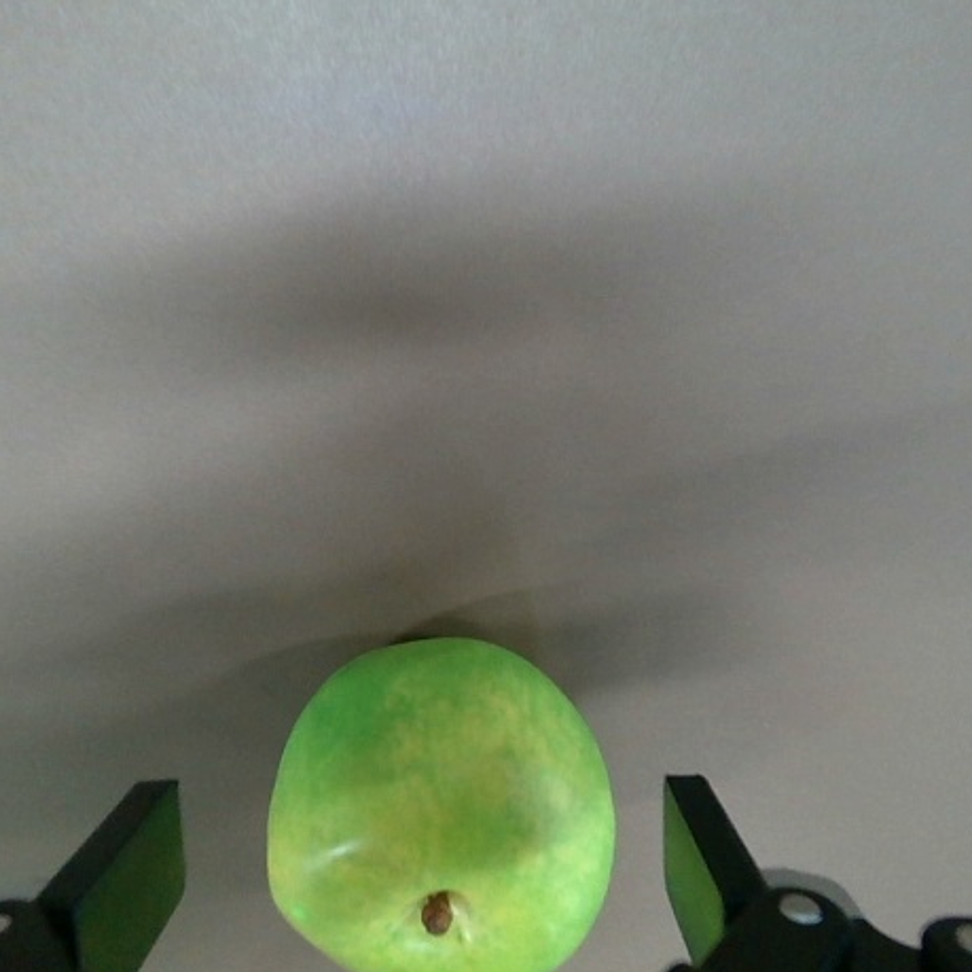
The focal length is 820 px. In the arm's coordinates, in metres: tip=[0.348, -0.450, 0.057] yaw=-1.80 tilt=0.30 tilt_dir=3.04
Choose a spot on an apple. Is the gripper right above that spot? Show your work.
Apple: at (439, 812)
Where the gripper would land: (423, 749)
Gap right in the picture ≈ 0.003 m
Gap up in the picture ≈ -0.009 m
Picture right, in the arm's axes = (cos(yaw), sin(yaw)) = (cos(-1.80), sin(-1.80)) = (-0.227, -0.974)
Picture up, in the arm's axes = (-sin(yaw), cos(yaw)) = (0.974, -0.227)
Move = gap right * picture right + gap up * picture up = 0.003 * (-0.227, -0.974) + (-0.009) * (0.974, -0.227) = (-0.009, -0.001) m
Goal = tip + move = (0.348, -0.450) + (-0.009, -0.001) = (0.339, -0.451) m
Length of the move = sqrt((-0.009)^2 + (-0.001)^2) = 0.009 m
Lined up (within 0.02 m)? 0.009 < 0.02, so yes
